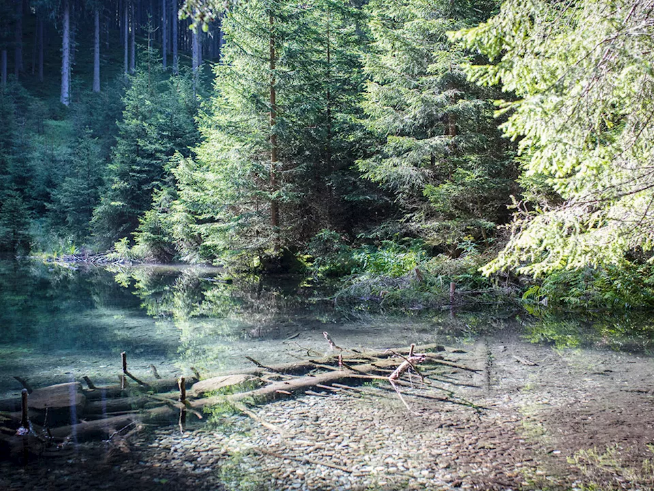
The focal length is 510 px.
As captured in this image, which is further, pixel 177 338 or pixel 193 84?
pixel 193 84

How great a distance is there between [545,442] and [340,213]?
55.3 feet

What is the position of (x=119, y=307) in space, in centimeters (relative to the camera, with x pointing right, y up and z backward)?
(-553, -165, -1405)

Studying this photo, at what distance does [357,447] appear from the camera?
15.9 ft

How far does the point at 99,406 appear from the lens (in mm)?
6132

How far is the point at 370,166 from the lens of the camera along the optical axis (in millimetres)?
17490

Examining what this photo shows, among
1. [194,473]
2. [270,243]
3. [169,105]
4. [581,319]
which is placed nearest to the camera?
[194,473]

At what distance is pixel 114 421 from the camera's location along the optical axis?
18.4ft

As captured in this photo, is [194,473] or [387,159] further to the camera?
[387,159]

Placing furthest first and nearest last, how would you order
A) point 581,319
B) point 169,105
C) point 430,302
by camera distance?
1. point 169,105
2. point 430,302
3. point 581,319

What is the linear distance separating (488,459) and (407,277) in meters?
10.5

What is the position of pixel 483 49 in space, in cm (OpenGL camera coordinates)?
(163, 203, -524)

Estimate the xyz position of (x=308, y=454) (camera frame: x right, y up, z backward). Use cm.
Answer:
(-17, -191, -472)

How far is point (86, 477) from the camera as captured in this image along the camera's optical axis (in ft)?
14.4

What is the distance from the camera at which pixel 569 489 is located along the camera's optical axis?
3949 millimetres

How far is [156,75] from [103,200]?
39.7 feet

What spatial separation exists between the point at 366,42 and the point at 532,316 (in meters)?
16.0

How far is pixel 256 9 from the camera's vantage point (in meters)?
19.0

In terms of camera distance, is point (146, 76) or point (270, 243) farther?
point (146, 76)

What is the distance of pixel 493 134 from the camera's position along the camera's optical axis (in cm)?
1633

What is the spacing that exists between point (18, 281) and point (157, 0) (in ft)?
207

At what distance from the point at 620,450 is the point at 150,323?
31.9 feet

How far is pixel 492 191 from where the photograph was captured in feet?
49.9
